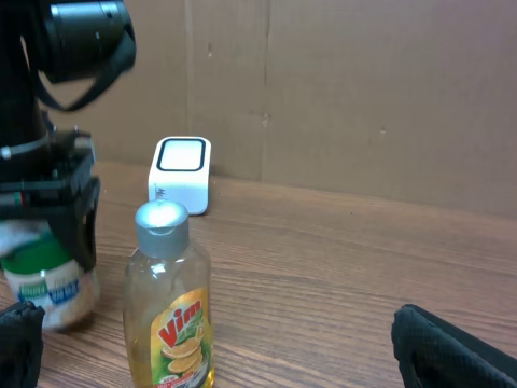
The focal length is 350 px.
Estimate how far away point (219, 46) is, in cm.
58.8
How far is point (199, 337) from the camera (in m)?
0.24
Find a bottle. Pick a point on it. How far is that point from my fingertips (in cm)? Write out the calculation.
Where the fingertips would meet: pixel (225, 321), depth: about 9.5 cm
Bottle: pixel (168, 321), depth: about 21.9 cm
Ahead = object depth - fingertip depth = 21.9 - 9.5 = 12.4 cm
Right of the fingertips: about -3.6 cm
Down from the fingertips: about 4.6 cm
Straight-line distance = sqrt(ahead^2 + right^2 + down^2) = sqrt(12.4^2 + (-3.6)^2 + 4.6^2) = 13.7 cm
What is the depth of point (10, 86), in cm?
21.9
